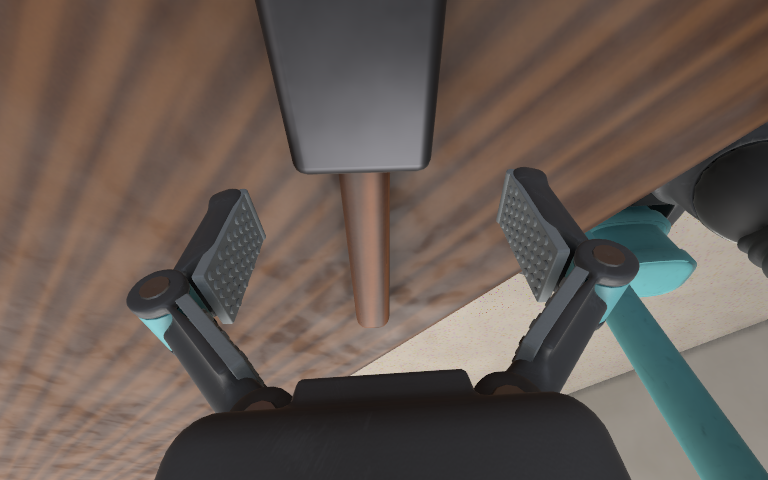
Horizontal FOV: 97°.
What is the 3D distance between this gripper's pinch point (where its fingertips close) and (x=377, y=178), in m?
0.021

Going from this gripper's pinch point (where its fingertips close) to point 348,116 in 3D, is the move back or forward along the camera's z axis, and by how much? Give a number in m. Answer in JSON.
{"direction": "back", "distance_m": 0.017}

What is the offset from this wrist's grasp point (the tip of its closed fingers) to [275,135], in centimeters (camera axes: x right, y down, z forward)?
(-5.0, -3.6, 2.9)

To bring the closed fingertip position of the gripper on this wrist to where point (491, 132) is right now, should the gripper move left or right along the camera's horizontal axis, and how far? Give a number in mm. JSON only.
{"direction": "right", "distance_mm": 55}

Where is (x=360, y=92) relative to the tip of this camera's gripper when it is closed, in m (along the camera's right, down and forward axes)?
(-0.006, -0.034, -0.023)

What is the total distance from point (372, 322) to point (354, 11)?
7.37 inches

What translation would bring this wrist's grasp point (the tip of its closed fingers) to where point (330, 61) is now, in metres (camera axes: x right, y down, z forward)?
(-0.014, -0.041, -0.030)

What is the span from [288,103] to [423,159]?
0.173ft

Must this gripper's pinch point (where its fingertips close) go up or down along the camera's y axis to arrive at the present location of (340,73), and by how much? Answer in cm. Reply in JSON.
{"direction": "up", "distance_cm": 3.8}

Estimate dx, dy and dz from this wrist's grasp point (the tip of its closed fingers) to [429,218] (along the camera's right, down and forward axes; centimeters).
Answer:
(2.9, 0.2, 6.8)

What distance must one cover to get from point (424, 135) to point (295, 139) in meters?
0.047

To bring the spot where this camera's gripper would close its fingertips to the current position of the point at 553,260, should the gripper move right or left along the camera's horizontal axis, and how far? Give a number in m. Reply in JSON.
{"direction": "right", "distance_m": 0.051}

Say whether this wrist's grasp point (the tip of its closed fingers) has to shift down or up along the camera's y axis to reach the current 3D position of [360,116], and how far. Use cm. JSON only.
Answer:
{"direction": "up", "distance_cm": 2.8}

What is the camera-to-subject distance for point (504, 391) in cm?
6.5

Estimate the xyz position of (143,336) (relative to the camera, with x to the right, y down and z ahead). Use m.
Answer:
(-0.195, 0.078, 0.276)

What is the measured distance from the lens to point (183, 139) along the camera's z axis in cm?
16.4

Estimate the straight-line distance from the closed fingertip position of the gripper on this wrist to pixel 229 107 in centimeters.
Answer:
8.4

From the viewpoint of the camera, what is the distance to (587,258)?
0.090m

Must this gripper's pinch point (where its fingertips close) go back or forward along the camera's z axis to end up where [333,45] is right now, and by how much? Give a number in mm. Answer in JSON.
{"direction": "back", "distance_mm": 33}

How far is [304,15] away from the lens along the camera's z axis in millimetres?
96
